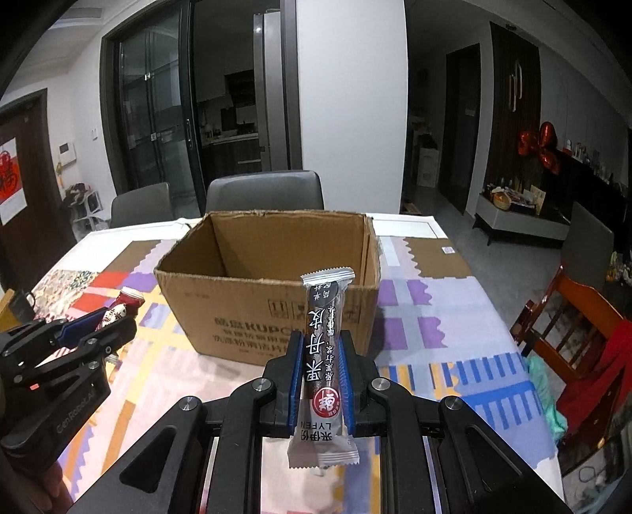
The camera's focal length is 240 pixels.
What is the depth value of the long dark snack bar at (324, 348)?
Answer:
10 cm
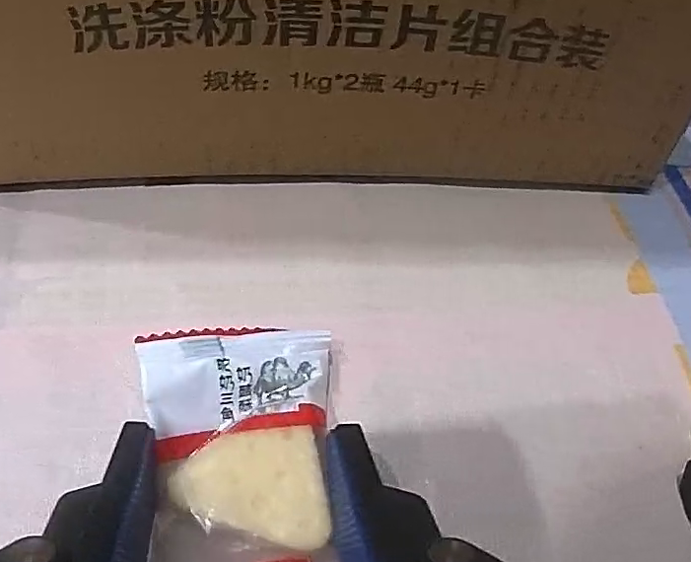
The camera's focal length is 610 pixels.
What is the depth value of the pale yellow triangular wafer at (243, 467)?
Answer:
11 cm
